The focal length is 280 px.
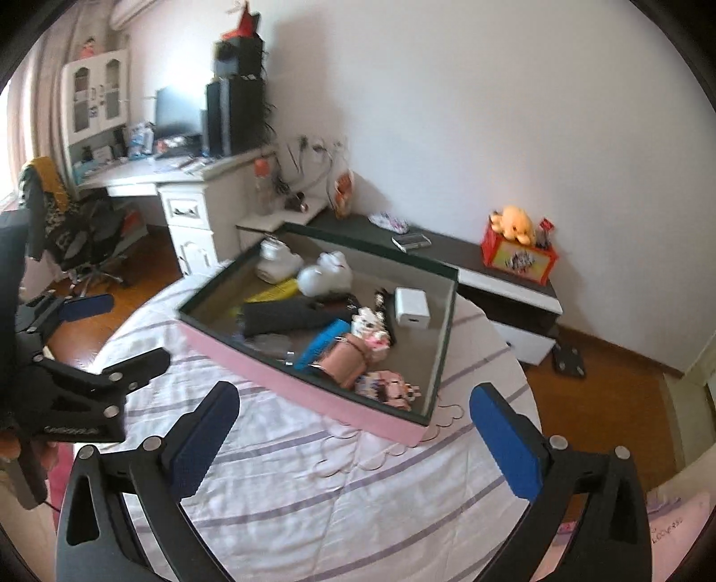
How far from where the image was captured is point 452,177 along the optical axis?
1.088 metres

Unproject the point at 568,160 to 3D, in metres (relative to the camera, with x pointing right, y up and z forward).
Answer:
(0.975, 0.656, 0.828)

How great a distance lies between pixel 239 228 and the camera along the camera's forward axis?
112.5 centimetres

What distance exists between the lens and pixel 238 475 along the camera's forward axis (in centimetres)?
19.5

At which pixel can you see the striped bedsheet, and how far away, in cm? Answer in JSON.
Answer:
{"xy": [358, 493], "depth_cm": 19.6}

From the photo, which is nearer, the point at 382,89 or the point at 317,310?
the point at 317,310

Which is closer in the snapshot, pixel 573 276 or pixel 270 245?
pixel 270 245

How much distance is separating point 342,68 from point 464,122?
1.924ft

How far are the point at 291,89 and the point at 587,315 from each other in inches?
81.46

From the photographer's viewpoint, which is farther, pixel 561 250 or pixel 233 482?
pixel 561 250

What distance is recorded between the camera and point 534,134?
2.717 feet

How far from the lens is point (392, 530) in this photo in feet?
0.558

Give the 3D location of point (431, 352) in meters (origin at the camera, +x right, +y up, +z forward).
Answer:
(0.093, -0.055, 0.316)

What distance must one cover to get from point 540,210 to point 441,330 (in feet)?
3.745

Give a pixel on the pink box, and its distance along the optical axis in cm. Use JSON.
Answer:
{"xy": [287, 381], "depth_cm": 24.2}

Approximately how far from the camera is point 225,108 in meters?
0.814

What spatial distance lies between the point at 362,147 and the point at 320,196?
0.337 metres

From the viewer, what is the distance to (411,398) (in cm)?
25.4

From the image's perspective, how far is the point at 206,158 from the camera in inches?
37.72
